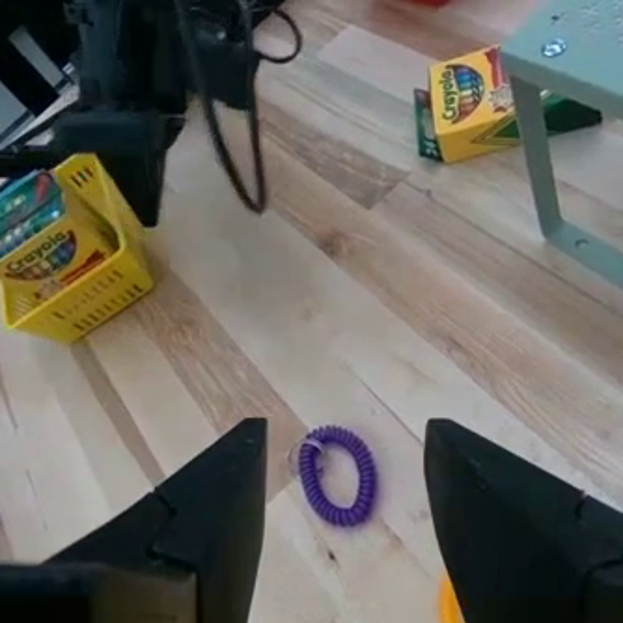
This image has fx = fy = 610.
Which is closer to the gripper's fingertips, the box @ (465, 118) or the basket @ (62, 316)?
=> box
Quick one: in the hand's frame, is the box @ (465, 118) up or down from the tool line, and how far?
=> up 5.2 cm
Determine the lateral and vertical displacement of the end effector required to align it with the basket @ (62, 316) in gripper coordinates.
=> left 18.6 cm / down 9.1 cm
